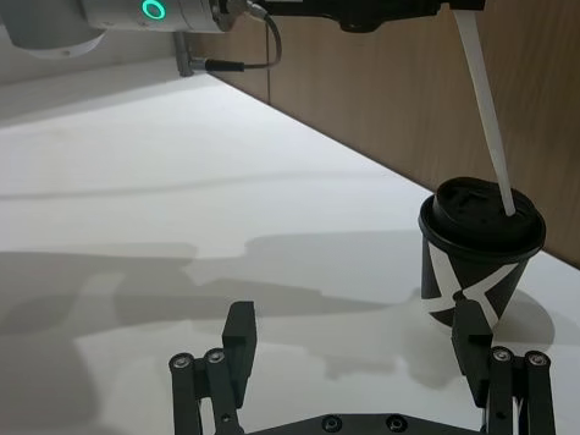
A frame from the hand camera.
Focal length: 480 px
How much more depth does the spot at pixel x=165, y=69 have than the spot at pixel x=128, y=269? approx. 52.1 cm
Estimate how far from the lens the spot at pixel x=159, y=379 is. approx. 35.8 cm
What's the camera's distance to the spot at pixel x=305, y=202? approx. 55.2 cm
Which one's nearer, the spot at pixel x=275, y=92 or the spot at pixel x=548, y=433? the spot at pixel x=548, y=433
